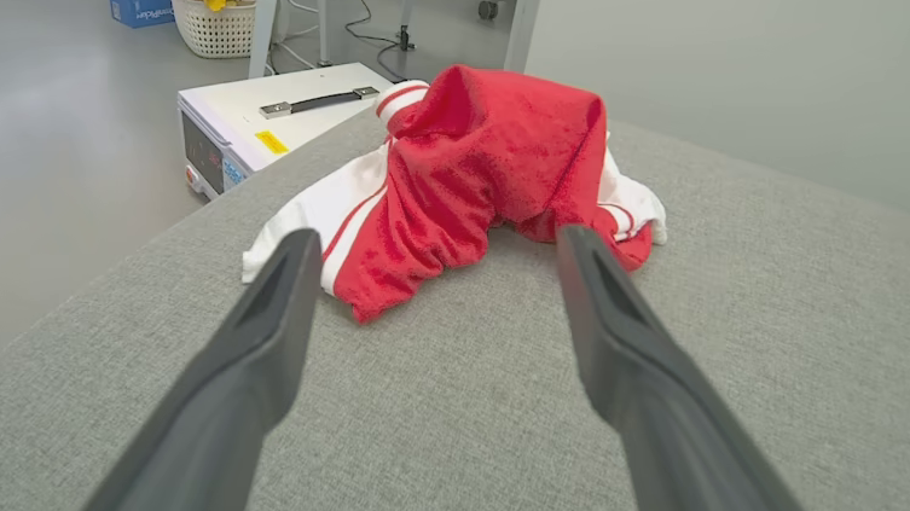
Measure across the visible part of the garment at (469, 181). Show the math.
Actual size ≈ 17.0 cm
Endpoints: (267, 222), (609, 154)
Apparent size = √((609 − 267)² + (222 − 154)²) = 349 px
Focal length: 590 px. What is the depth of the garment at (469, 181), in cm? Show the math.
Distance from the camera = focal length × actual size ÷ apparent size = 590 × 17.0 ÷ 349 = 28.7 cm
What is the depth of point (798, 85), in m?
0.589
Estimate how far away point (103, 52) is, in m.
1.340
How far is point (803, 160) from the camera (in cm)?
61.5
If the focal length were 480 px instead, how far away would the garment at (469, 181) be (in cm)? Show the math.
Distance from the camera = focal length × actual size ÷ apparent size = 480 × 17.0 ÷ 349 = 23.4 cm
